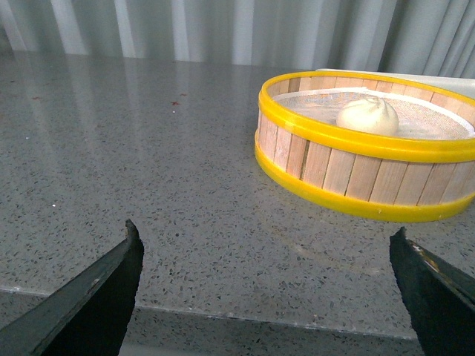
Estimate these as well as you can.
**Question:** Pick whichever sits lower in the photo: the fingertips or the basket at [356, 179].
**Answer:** The fingertips.

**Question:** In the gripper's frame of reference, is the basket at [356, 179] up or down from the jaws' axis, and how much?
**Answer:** Down: 1.5 in.

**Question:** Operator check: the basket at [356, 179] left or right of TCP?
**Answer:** Right.

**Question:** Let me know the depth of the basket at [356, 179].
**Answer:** 8.5 in.

